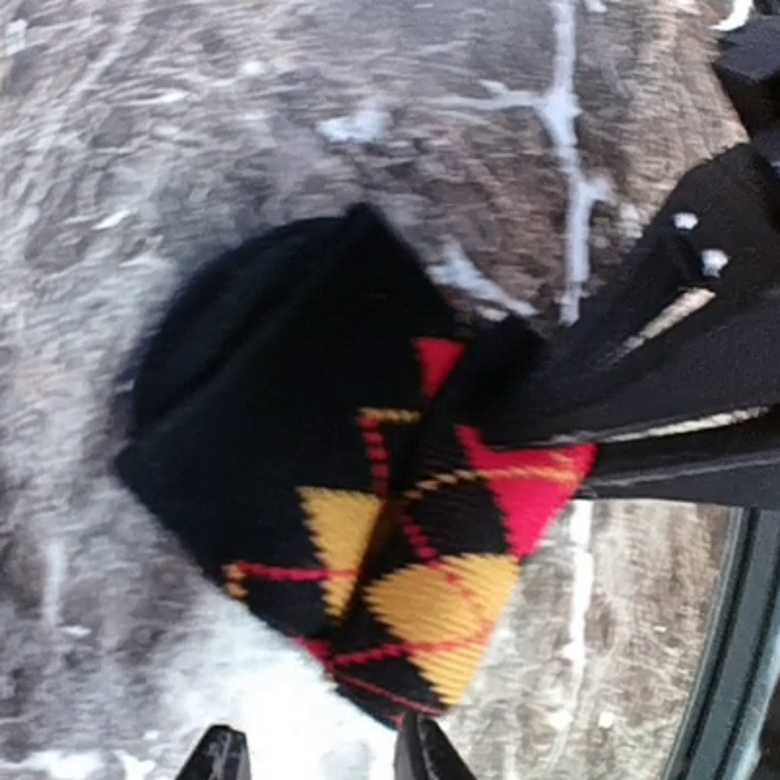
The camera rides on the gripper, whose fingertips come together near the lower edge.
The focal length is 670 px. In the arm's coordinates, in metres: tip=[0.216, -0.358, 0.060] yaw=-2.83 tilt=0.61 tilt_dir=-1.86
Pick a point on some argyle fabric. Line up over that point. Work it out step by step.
Argyle fabric: pixel (309, 451)
Spot straight below the gripper: (236, 654)
Offset right in the picture ~ 0.011 m
Offset up in the picture ~ 0.044 m
Picture right, in the arm's axes = (cos(yaw), sin(yaw)) = (cos(-2.83), sin(-2.83)) = (-0.952, -0.307)
Picture up, in the arm's axes = (-sin(yaw), cos(yaw)) = (0.307, -0.952)
Move = offset right * picture right + offset up * picture up = 0.011 * (-0.952, -0.307) + 0.044 * (0.307, -0.952) = (0.003, -0.045) m
Target = tip + move = (0.216, -0.358) + (0.003, -0.045) = (0.219, -0.403) m
Length of the move = sqrt(0.003**2 + (-0.045)**2) = 0.045 m
Lined up to begin with (within 0.02 m)? 0.045 >= 0.02, so no
